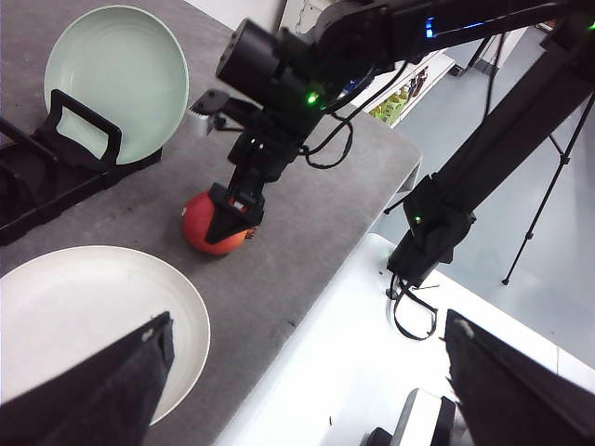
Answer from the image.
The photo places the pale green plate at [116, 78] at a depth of 571 mm.
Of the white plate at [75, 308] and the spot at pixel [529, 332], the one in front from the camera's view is the white plate at [75, 308].
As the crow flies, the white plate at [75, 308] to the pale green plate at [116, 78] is 318 mm.
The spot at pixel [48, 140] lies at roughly 542 mm from the camera.
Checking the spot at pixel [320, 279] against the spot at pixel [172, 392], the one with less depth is the spot at pixel [172, 392].
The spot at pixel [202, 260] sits 523 mm from the camera.
